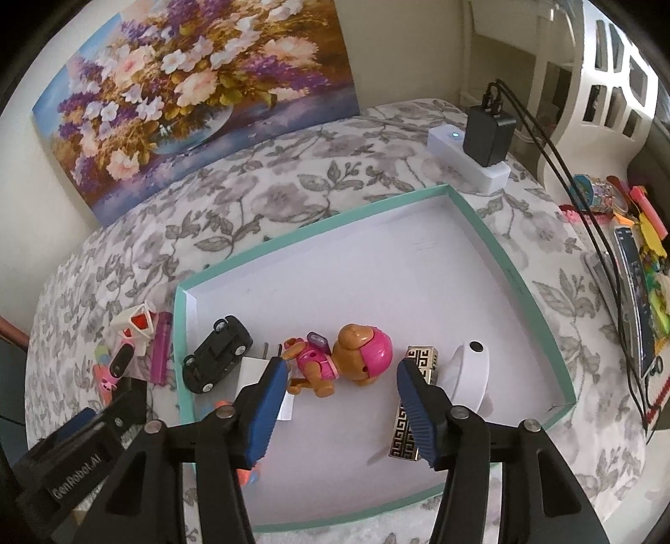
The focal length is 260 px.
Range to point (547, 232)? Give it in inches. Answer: 8.5 inches
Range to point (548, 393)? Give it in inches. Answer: 5.9 inches
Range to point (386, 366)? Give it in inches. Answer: 6.3 inches
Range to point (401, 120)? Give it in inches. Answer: 13.4 inches
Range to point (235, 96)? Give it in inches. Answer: 11.5 inches
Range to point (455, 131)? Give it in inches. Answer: 10.5 inches
